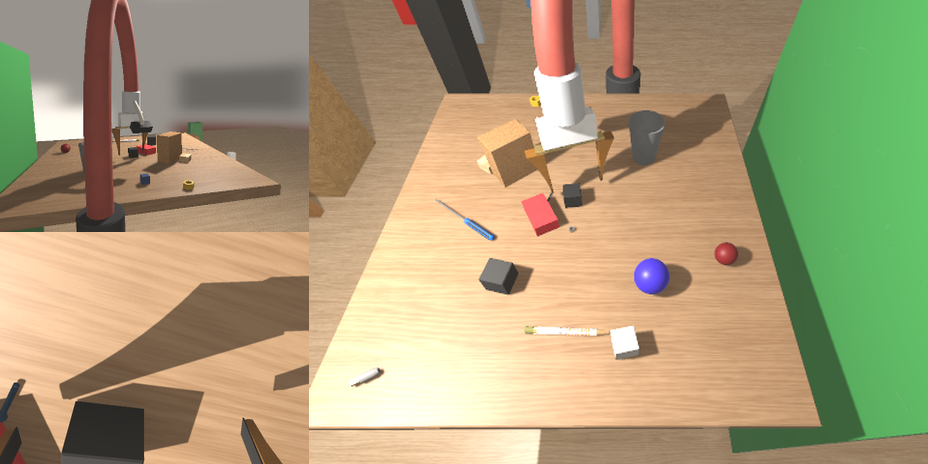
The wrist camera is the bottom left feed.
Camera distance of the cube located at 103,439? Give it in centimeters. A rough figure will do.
14 centimeters.

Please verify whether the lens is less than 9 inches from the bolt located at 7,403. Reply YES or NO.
YES.

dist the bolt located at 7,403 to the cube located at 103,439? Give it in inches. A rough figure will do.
2 inches.

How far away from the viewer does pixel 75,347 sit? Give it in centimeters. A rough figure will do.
14 centimeters.

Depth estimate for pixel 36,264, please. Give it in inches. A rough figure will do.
5 inches.

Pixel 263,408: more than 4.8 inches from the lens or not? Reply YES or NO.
YES.

